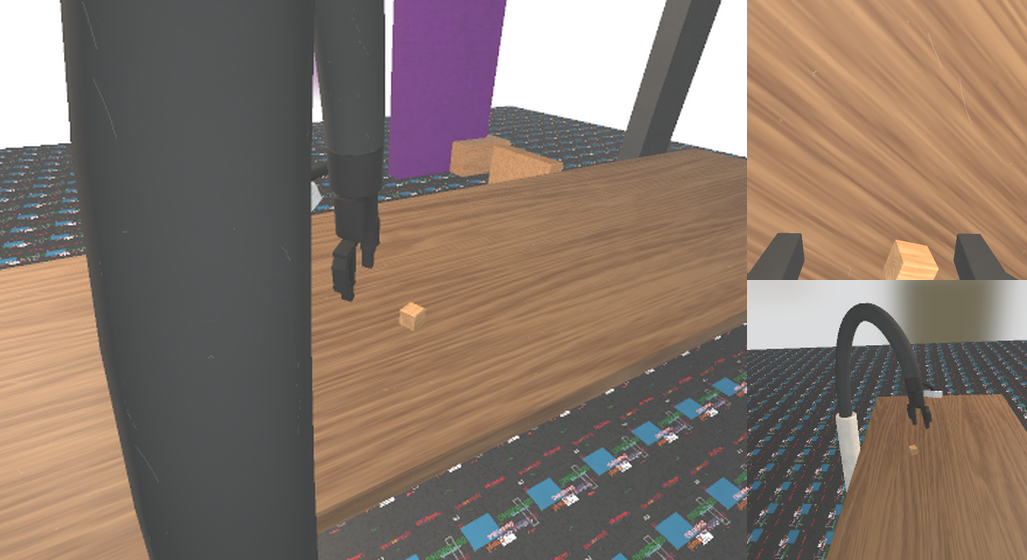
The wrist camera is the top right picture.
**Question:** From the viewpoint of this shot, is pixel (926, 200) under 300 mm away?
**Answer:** Yes.

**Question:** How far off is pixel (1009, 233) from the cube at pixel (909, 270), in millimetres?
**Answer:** Roughly 89 mm in a straight line.

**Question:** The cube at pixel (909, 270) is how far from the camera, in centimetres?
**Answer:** 16.3 cm from the camera.

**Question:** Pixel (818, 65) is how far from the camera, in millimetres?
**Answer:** Close to 144 mm.

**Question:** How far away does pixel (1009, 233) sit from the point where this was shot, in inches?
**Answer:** I'd estimate 8.0 in.

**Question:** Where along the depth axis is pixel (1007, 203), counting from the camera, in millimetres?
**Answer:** Estimated at 194 mm.

